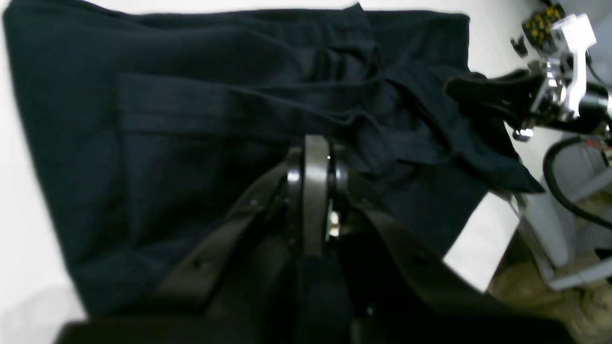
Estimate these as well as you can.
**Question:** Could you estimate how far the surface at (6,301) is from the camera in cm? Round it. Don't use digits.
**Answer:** Ten centimetres

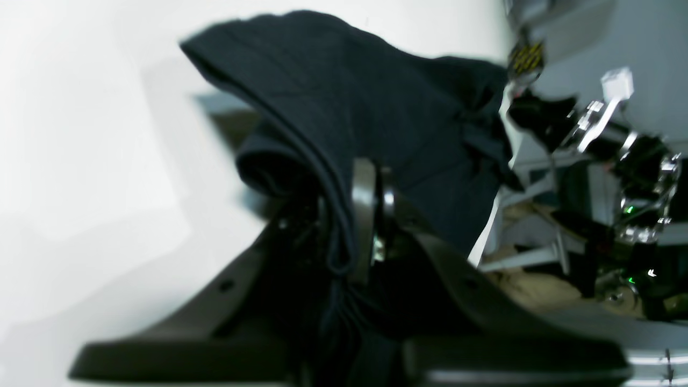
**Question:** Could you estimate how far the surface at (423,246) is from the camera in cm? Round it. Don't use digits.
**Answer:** Eight centimetres

